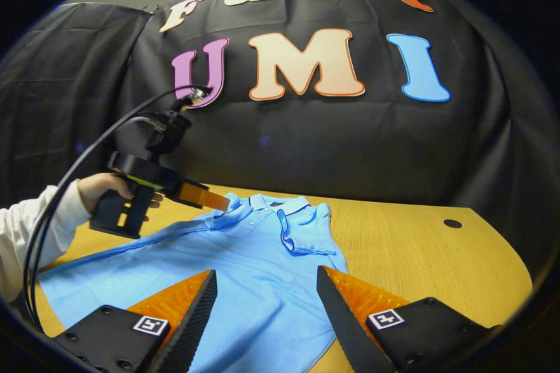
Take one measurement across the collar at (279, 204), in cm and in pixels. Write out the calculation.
Real size: about 14.9 cm
Edges: (249, 202), (305, 206)
Apparent size = sqrt((305 - 249)^2 + (206 - 202)^2) = 56 px
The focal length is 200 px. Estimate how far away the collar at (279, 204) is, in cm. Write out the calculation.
Distance = focal length * real size / apparent size = 200 * 14.9 / 56 = 53.2 cm
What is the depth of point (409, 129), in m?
0.475
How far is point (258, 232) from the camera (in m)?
0.381
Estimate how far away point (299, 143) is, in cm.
60.7
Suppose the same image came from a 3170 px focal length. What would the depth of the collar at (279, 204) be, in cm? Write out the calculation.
Distance = focal length * real size / apparent size = 3170 * 14.9 / 56 = 843.4 cm
